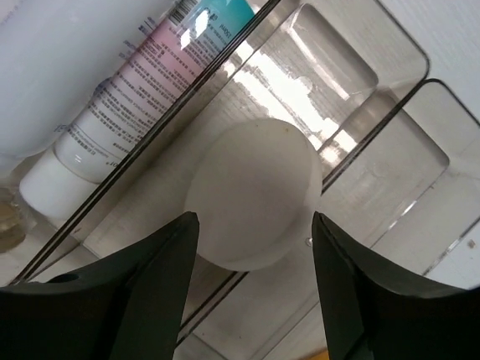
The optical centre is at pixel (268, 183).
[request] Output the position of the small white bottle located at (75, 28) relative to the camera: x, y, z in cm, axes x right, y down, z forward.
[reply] (-8.0, -6.4, 13.4)
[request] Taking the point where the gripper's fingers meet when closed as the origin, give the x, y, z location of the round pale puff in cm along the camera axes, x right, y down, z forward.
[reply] (-0.1, -1.0, 2.0)
